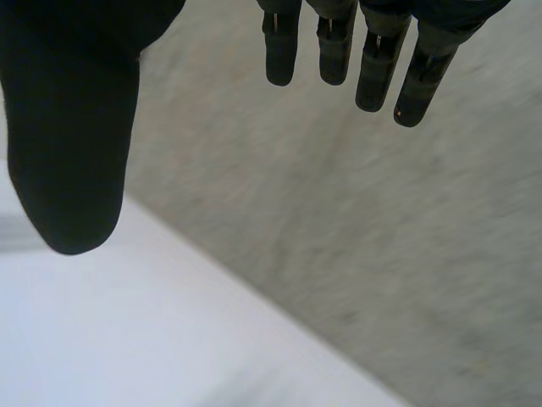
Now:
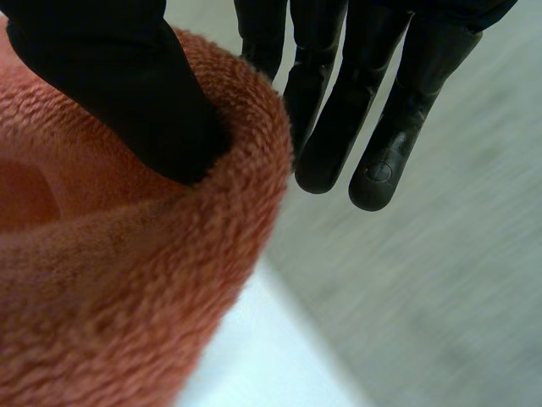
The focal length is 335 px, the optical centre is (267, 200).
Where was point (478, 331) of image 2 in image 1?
[480, 314]
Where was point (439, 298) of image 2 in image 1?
[438, 296]
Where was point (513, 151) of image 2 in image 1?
[448, 160]
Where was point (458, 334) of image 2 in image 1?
[465, 321]
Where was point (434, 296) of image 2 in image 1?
[434, 295]
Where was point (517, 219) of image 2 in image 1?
[472, 211]
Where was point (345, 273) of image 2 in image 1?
[355, 300]
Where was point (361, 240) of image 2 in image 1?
[358, 268]
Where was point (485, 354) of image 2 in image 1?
[493, 331]
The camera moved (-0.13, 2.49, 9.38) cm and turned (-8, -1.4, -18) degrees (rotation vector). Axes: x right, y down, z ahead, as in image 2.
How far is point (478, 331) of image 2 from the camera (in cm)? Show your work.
Match in image 1: (480, 314)
Lens distortion: small
With the camera's turn undone = (480, 314) rotated by (8, 1.4, 18) degrees = (443, 324)
Parallax in x = 443 - 478 = -35 px
Pixels from centre = 443 - 267 = 176 px
Depth = (focal length × move right - pixels from centre × move ahead) / parallax = (335 × (-0.13) - 176 × 9.38) / (-35) = (-43.55 - 1650.88) / (-35) = -1694.43 / (-35) = 48.4 cm
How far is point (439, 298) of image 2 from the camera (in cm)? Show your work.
Match in image 1: (438, 296)
Lens distortion: small
With the camera's turn undone = (438, 296) rotated by (8, 1.4, 18) degrees = (411, 296)
Parallax in x = 411 - 439 = -28 px
Pixels from centre = 411 - 267 = 144 px
Depth = (focal length × move right - pixels from centre × move ahead) / parallax = (335 × (-0.13) - 144 × 9.38) / (-28) = (-43.55 - 1350.72) / (-28) = -1394.27 / (-28) = 49.8 cm
